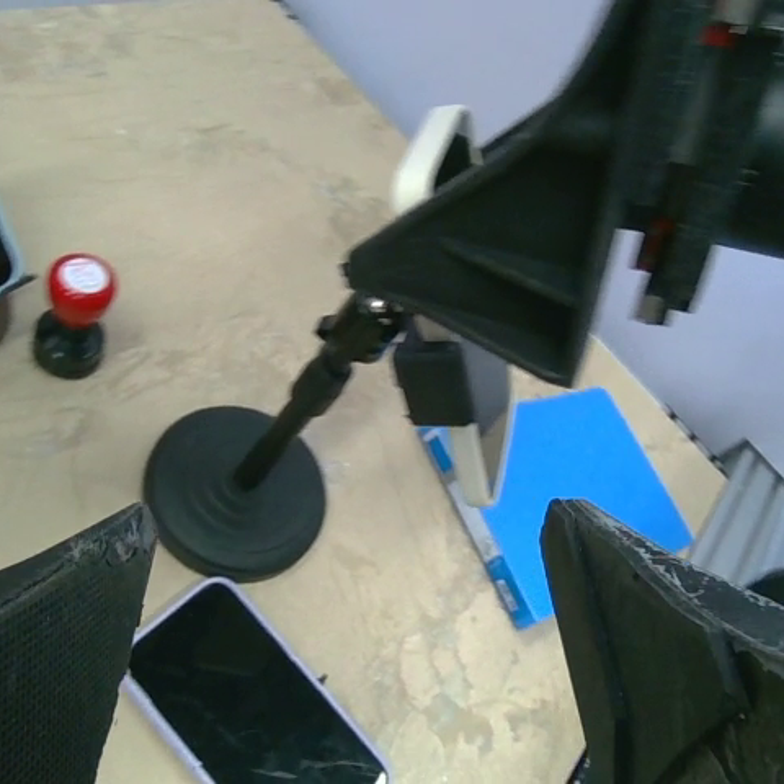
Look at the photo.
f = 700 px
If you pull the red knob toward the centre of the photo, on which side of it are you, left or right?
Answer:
right
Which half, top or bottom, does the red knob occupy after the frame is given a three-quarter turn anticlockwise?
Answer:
top
